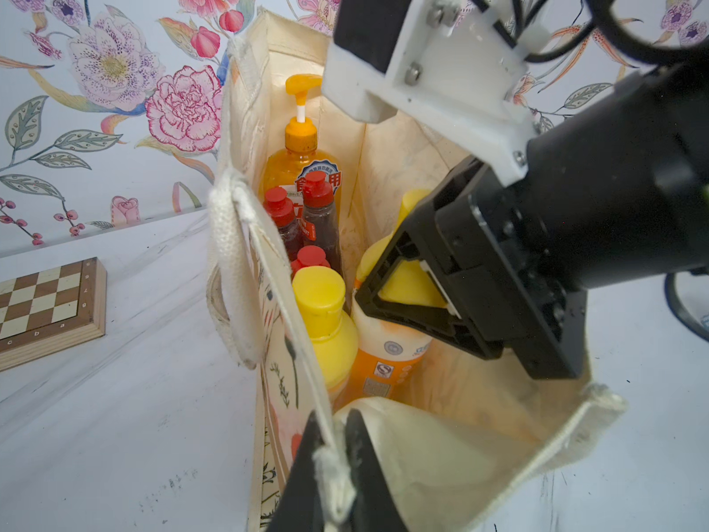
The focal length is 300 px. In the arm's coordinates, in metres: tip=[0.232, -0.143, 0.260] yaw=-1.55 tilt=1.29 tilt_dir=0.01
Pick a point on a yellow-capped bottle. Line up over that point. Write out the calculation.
Yellow-capped bottle: at (319, 285)
Spot straight below the gripper: (337, 427)
Gap right in the picture ≈ -0.009 m
Gap up in the picture ≈ 0.064 m
Picture right, in the arm's axes = (cos(yaw), sin(yaw)) = (cos(-1.55), sin(-1.55)) = (0.021, -1.000)
Picture up, in the arm's axes = (-sin(yaw), cos(yaw)) = (1.000, 0.021)
Move = gap right × picture right + gap up × picture up = -0.009 × (0.021, -1.000) + 0.064 × (1.000, 0.021) = (0.064, 0.010) m
Goal = tip + move = (0.232, -0.143) + (0.064, 0.010) = (0.296, -0.133) m
Length of the move = √(0.064² + 0.010²) = 0.065 m
Lined up to begin with (within 0.02 m)? 0.065 ≥ 0.02, so no
